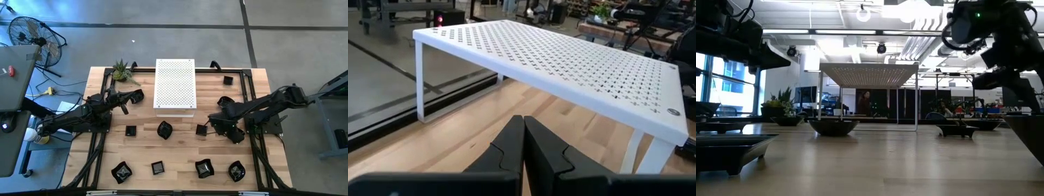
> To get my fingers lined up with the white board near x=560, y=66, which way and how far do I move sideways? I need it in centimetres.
From here, 5.1 centimetres to the right.
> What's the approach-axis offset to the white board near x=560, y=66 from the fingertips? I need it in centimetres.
15.2 centimetres forward.
